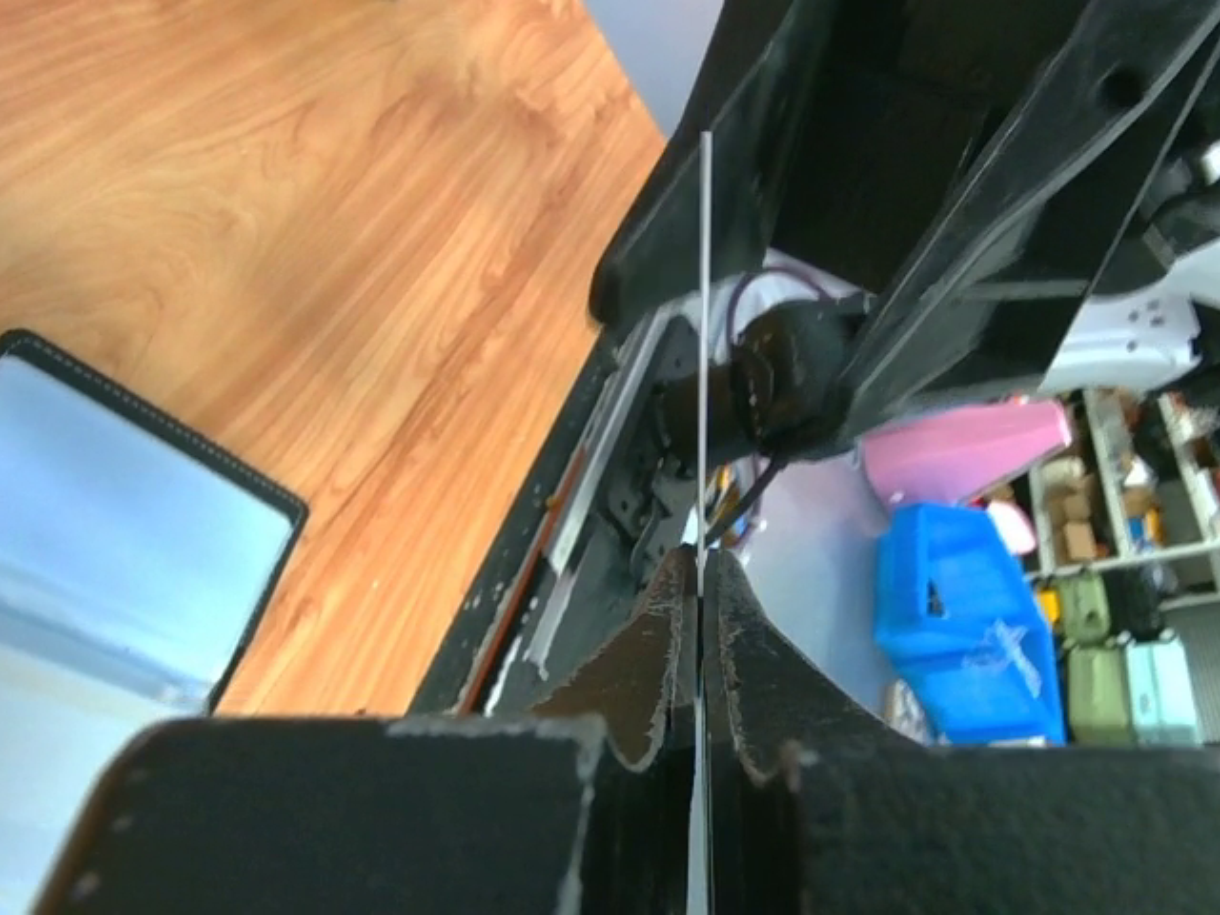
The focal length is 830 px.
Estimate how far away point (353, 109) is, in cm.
38.2
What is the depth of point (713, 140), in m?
0.159
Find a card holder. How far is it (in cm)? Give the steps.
Location: (90, 538)
Edge pixels: (18, 649), (142, 400)
Size in the image = √((142 - 18)² + (649 - 400)²) = 278 px
Actual size ≈ 8.2 cm
Depth = focal length × actual size / size in the image = 830 × 8.2 / 278 = 24.5 cm
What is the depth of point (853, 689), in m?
0.700
